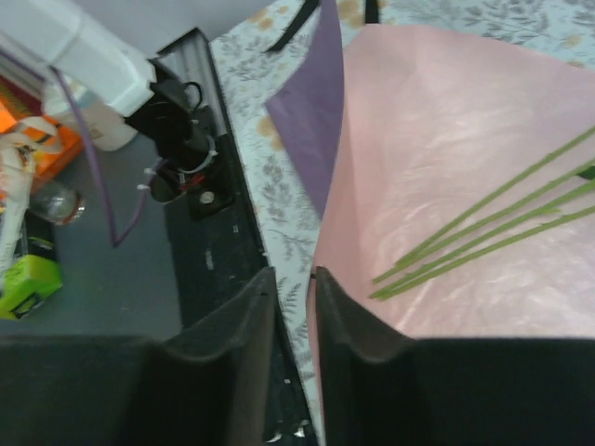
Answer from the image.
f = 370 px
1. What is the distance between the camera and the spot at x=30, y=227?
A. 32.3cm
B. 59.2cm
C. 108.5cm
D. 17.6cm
B
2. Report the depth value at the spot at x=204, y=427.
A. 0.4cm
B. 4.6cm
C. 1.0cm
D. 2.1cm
B
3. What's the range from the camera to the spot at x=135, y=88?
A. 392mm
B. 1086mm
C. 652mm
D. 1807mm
A
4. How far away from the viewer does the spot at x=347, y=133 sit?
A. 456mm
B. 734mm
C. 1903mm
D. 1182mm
A
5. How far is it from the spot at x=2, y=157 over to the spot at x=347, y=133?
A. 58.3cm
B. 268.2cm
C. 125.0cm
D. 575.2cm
A
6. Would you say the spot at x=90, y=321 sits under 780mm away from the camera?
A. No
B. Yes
B
